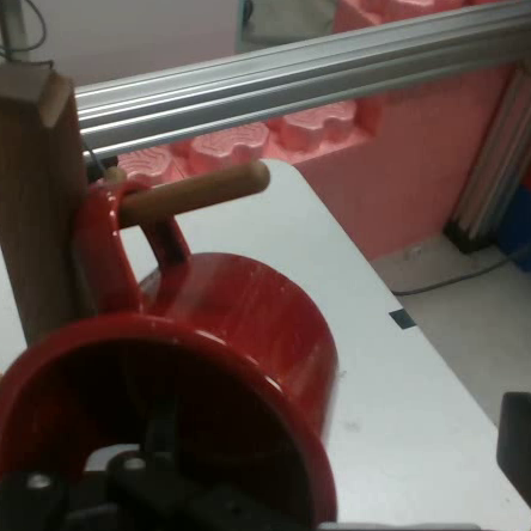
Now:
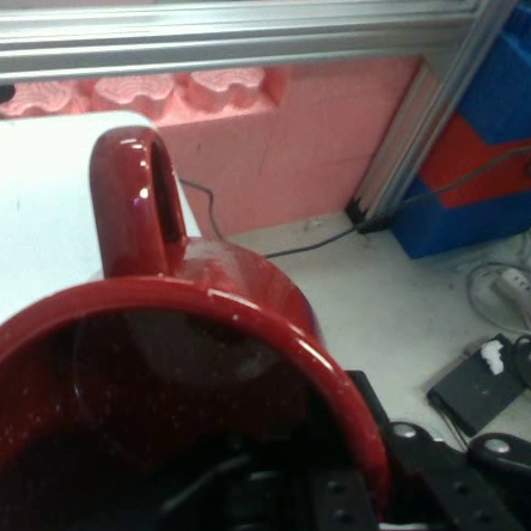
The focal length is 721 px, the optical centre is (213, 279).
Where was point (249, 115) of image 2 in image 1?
[345, 149]
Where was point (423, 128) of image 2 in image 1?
[524, 135]
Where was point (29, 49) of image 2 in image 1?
[140, 116]
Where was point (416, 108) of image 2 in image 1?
[514, 115]
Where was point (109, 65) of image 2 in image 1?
[217, 119]
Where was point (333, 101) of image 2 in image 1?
[427, 121]
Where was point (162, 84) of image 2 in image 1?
[256, 131]
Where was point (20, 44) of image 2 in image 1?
[132, 112]
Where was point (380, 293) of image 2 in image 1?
[500, 313]
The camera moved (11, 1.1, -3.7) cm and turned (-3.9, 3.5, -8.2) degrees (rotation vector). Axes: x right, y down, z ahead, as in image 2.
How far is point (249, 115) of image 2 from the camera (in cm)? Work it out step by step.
In image 1: (345, 149)
Lens distortion: small
Without the rotation = (345, 149) rotated by (3.9, -3.5, 8.2) degrees = (322, 117)
Disparity in x = 322 - 249 = 73 px
Pixels from centre = 322 - 213 = 109 px
Depth = (focal length × move right - pixels from centre × move ahead) / disparity = (721 × 11 - 109 × (-3.7)) / 73 = (7931 - (-403.3)) / 73 = 8334.3 / 73 = 114.2 cm
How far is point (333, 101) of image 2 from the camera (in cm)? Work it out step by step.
In image 1: (427, 121)
Lens distortion: small
Without the rotation = (427, 121) rotated by (3.9, -3.5, 8.2) degrees = (407, 101)
Disparity in x = 407 - 333 = 74 px
Pixels from centre = 407 - 213 = 194 px
Depth = (focal length × move right - pixels from centre × move ahead) / disparity = (721 × 11 - 194 × (-3.7)) / 74 = (7931 - (-717.8)) / 74 = 8648.8 / 74 = 116.9 cm
